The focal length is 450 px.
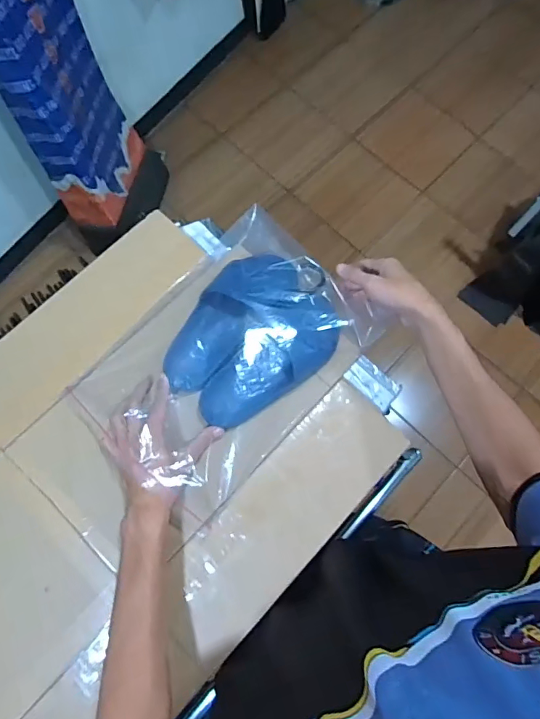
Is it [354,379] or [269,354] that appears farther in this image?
[354,379]

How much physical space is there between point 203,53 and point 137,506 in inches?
80.96

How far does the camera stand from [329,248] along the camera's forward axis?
182.9 cm

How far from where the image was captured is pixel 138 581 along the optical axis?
1.576 ft

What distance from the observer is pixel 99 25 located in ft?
4.904

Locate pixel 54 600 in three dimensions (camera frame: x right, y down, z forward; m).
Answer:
(-0.263, 0.294, 0.545)

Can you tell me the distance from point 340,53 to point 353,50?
9.8cm

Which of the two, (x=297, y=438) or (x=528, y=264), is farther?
(x=528, y=264)

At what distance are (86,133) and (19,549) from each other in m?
1.317

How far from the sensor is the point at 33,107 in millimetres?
1229

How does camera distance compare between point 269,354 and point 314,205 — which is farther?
point 314,205

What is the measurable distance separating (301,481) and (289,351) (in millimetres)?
176

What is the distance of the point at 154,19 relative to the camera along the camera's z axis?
1.671 meters

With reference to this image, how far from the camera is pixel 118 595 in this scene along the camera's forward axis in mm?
481

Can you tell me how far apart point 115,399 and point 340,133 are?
1.692 metres

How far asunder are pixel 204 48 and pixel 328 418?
6.400 ft

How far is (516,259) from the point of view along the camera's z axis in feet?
5.066

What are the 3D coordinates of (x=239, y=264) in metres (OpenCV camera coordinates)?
(-0.041, -0.130, 0.609)

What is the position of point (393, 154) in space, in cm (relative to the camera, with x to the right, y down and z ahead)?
(50.2, -83.9, 182.0)

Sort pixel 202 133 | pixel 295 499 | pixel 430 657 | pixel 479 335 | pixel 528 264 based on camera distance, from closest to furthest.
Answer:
pixel 430 657 → pixel 295 499 → pixel 528 264 → pixel 479 335 → pixel 202 133

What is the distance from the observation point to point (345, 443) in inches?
24.05

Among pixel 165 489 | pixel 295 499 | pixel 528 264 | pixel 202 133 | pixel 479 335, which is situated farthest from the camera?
pixel 202 133

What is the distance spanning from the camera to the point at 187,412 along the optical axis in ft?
1.989
